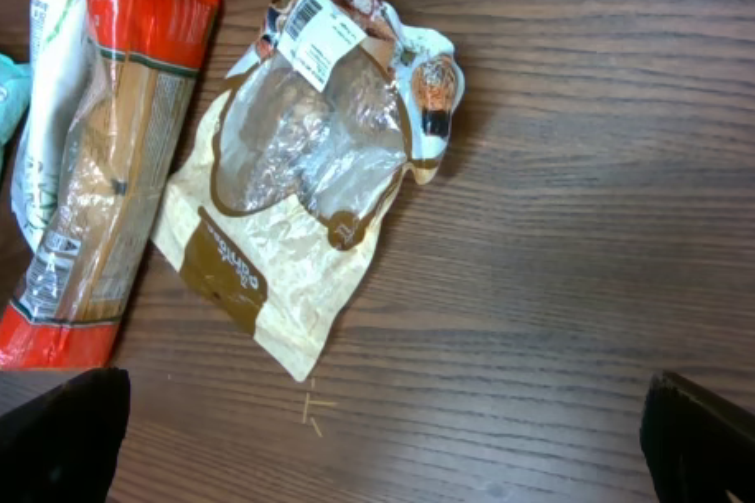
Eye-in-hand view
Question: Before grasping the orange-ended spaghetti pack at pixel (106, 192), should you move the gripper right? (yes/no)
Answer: No.

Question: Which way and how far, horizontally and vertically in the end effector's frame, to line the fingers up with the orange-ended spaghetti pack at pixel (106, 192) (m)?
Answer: Left: 0.170m, down: 0.058m.

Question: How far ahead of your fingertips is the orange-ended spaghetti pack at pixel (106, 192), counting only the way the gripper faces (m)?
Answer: About 0.227m.

